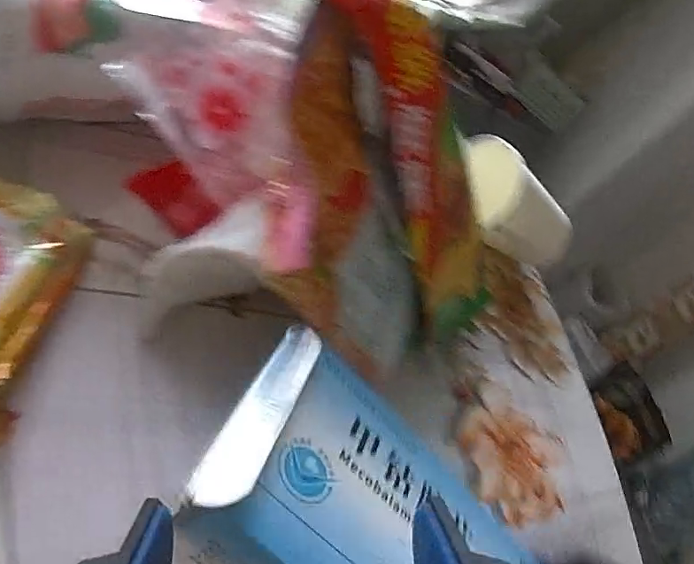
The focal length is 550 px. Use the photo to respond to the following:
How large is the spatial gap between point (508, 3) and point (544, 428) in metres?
1.066

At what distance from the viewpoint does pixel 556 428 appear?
0.311 meters

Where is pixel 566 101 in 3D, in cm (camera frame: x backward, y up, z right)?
(-124.7, 47.0, 55.4)

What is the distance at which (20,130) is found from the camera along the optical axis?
0.196m

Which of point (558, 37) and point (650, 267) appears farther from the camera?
point (650, 267)

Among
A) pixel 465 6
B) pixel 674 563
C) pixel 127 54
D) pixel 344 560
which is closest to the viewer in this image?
pixel 344 560

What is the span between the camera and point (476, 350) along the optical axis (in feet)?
0.984

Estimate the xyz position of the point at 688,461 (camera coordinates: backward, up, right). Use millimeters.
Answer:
(-1365, -484, 1062)

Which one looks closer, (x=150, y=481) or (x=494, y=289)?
(x=150, y=481)

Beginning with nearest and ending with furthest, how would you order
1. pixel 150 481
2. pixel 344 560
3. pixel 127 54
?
1. pixel 344 560
2. pixel 150 481
3. pixel 127 54

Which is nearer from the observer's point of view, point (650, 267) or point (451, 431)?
point (451, 431)

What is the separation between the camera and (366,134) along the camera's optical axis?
0.611 ft

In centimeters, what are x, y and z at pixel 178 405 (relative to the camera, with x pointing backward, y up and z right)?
(-16.7, -3.9, -5.5)

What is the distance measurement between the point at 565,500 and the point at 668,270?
1.664 m

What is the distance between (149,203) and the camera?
0.207 meters

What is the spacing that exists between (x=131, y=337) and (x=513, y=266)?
0.309 m

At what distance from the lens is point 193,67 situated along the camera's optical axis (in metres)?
0.191

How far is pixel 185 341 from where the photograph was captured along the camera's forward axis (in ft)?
0.606

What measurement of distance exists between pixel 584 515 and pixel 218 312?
0.242 metres

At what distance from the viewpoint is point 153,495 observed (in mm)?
143

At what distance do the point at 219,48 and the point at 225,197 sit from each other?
6.3 centimetres

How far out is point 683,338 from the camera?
144.4 cm

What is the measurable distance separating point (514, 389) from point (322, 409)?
0.189m
